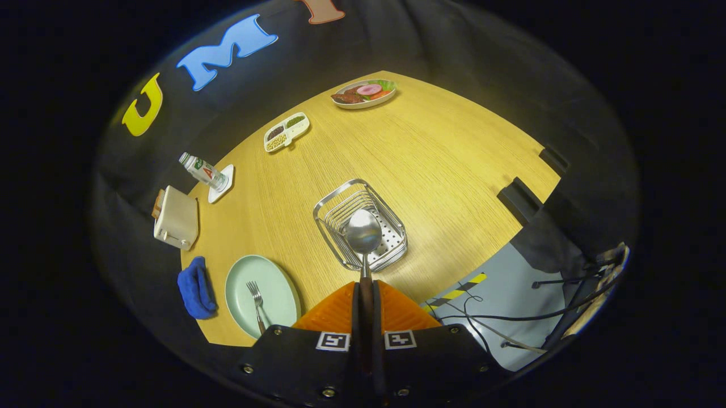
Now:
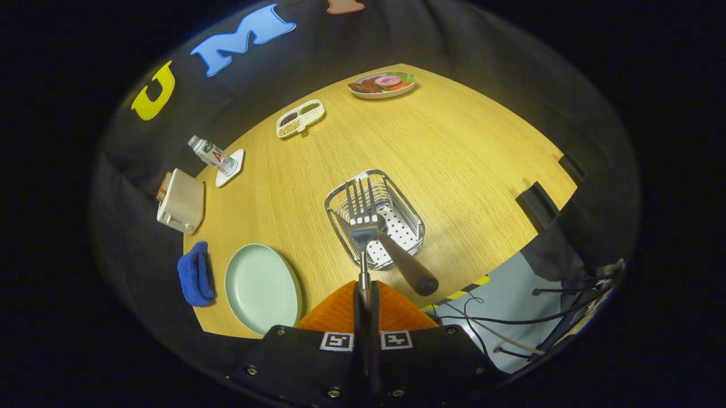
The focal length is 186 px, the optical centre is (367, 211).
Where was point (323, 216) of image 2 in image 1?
[313, 225]
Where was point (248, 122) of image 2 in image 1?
[236, 137]
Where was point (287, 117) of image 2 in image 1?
[273, 131]
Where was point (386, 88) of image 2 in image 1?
[368, 97]
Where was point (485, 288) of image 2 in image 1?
[483, 286]
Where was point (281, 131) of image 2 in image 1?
[269, 145]
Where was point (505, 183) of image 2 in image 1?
[485, 181]
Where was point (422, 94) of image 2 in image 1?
[402, 101]
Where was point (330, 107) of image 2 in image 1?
[314, 120]
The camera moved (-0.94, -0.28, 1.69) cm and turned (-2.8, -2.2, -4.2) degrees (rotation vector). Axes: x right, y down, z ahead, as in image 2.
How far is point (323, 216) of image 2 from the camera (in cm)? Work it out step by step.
Match in image 1: (313, 225)
Lens distortion: small
Without the rotation = (313, 225) rotated by (2.8, 2.2, 4.2) degrees = (320, 212)
Shift in y = 212 − 216 = -4 px, too small to triangulate
Depth ≈ 33.6 cm
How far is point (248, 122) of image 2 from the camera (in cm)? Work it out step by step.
Match in image 1: (236, 137)
Lens distortion: too large to triangulate
Depth ≈ 66.6 cm
